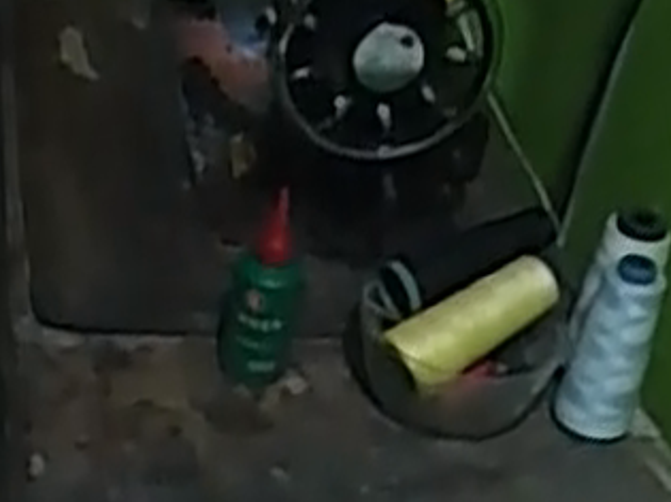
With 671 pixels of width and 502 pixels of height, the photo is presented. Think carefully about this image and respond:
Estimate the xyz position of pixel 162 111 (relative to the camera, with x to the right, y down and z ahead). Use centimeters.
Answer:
(-12.2, -9.9, 113.4)

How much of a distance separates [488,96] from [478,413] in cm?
18.7

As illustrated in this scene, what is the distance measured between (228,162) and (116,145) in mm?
99

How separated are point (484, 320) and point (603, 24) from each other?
296mm

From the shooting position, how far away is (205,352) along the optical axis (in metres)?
0.95

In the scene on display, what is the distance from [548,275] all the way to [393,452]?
0.14 metres

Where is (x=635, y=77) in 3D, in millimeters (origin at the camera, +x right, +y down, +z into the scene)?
(189, -110, 1028)

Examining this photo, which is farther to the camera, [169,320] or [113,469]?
[169,320]

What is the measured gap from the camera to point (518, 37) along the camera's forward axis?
1232mm

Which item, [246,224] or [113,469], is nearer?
[113,469]

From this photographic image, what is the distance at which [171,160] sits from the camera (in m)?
1.07

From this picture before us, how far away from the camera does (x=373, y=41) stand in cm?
91.1

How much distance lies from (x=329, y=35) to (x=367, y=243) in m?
0.15

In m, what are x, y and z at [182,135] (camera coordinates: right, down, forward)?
(-0.105, -0.080, 1.102)

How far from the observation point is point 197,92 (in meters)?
1.15

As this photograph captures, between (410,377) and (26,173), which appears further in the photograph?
(26,173)

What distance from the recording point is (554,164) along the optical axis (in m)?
1.14

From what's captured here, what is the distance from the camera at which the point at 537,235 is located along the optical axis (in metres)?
0.96

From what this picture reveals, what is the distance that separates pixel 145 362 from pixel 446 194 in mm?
215

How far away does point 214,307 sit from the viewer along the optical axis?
96.0 centimetres

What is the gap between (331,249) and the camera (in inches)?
39.75
